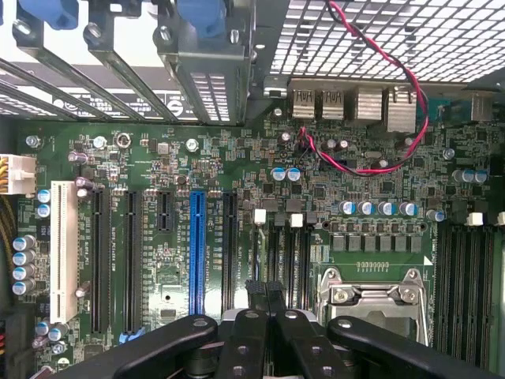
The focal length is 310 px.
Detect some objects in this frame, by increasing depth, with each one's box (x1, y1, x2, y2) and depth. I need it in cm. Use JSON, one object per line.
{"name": "blue plastic latch", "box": [177, 0, 226, 38], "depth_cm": 8.1}
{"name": "white power connector", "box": [0, 154, 36, 195], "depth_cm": 17.8}
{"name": "white expansion slot", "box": [50, 181, 78, 324], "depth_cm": 18.5}
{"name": "silver capacitor", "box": [68, 151, 88, 164], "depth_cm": 18.5}
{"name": "silver capacitor", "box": [74, 177, 96, 190], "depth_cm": 18.5}
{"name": "silver capacitor", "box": [13, 249, 36, 266], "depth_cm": 18.8}
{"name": "silver capacitor", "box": [13, 264, 35, 280], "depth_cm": 18.9}
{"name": "silver capacitor", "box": [12, 278, 36, 295], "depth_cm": 18.9}
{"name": "silver capacitor", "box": [13, 235, 36, 251], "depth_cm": 19.0}
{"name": "silver capacitor", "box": [48, 324, 69, 342], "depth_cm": 19.1}
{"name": "black expansion slot", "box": [157, 191, 174, 232], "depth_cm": 19.2}
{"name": "blue expansion slot", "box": [189, 192, 207, 315], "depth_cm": 19.3}
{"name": "black memory slot", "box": [90, 190, 110, 333], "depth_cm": 19.3}
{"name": "black memory slot", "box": [123, 192, 142, 333], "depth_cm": 19.4}
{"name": "black memory slot", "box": [222, 193, 238, 313], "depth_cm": 19.7}
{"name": "silver capacitor", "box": [377, 201, 395, 216], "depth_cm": 19.9}
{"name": "silver capacitor", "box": [357, 201, 373, 216], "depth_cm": 20.0}
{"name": "green motherboard", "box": [17, 113, 505, 370], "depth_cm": 20.1}
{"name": "black memory slot", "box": [297, 227, 312, 310], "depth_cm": 20.3}

